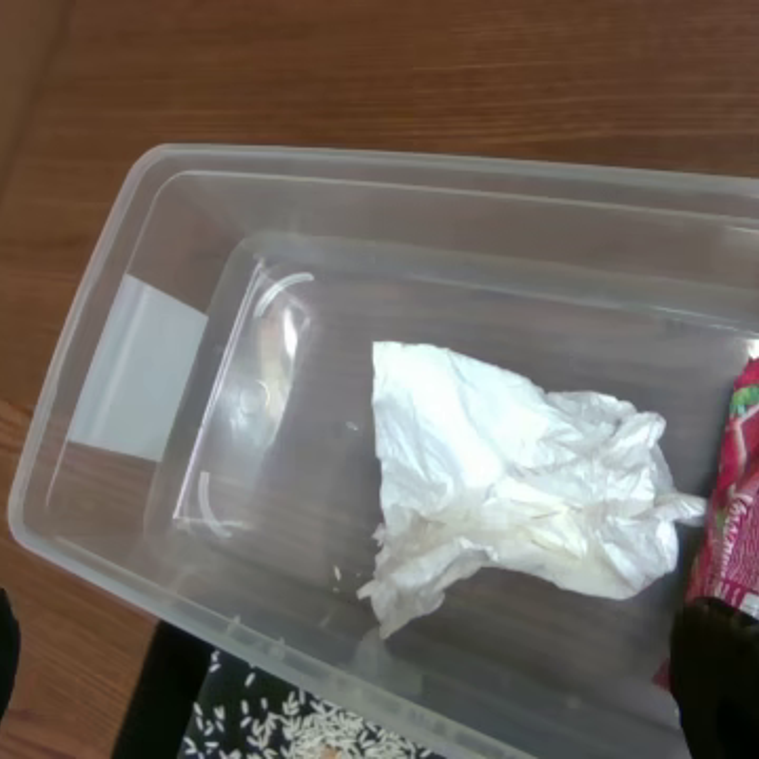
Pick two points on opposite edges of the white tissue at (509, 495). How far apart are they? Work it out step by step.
Real size ≈ 12.2 cm
Endpoints: (382, 488), (702, 507)
Apparent size = √((702 - 382)² + (507 - 488)²) = 321 px
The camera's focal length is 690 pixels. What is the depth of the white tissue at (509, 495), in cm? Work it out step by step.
Distance from the camera = focal length · real size / apparent size = 690 · 12.2 / 321 = 26.2 cm
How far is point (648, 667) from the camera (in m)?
0.269
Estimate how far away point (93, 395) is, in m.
0.313
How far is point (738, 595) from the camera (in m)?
0.249
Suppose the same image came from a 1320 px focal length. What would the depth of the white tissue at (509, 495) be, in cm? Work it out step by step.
Distance from the camera = focal length · real size / apparent size = 1320 · 12.2 / 321 = 50.2 cm
